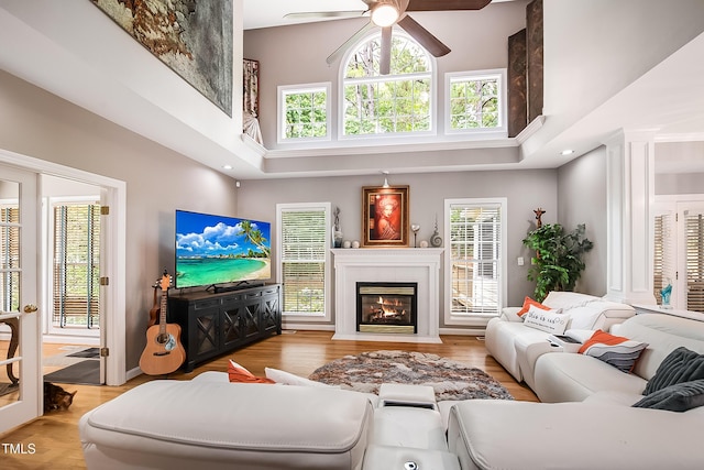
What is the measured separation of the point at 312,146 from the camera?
214 inches

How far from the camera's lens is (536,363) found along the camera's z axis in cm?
289

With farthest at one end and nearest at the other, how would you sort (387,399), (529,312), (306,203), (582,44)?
(306,203) → (529,312) → (582,44) → (387,399)

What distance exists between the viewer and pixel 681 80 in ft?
7.81

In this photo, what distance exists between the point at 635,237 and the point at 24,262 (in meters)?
5.40

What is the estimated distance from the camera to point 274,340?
4.99 metres

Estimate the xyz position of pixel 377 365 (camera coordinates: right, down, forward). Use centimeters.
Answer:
(29, 145, 378)

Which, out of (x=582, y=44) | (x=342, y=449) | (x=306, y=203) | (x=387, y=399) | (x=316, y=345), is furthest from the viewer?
(x=306, y=203)

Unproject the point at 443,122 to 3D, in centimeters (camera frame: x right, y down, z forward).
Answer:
(139, -170, 516)

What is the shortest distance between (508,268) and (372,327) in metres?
2.27

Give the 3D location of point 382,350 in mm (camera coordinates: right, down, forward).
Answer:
(390, 1489, 4398)

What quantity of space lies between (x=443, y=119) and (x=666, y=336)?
380cm

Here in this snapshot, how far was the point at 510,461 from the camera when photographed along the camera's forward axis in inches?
23.5

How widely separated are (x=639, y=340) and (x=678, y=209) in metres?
3.14

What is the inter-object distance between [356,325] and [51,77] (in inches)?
172

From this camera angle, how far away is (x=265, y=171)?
532 centimetres

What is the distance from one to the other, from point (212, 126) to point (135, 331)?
2347 millimetres

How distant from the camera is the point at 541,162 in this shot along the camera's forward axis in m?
4.76

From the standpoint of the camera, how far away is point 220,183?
5223mm

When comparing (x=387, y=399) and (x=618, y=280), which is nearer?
(x=387, y=399)

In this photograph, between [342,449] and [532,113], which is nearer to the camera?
[342,449]

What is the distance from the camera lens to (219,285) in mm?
4543
